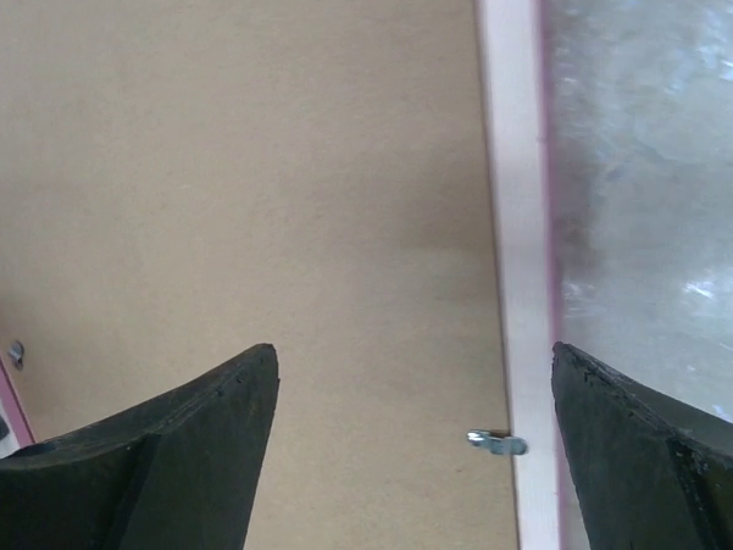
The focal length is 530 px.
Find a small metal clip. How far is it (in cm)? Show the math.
Location: (504, 445)
Edges: (468, 437), (527, 449)
Size in the image = √((527 − 468)² + (449 − 437)²) = 60 px
Physical size ≈ 2.5 cm
Depth = focal length × physical size ÷ size in the image = 530 × 2.5 ÷ 60 = 22.1 cm
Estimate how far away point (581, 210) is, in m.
0.175
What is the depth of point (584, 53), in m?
0.159
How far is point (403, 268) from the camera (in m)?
0.206
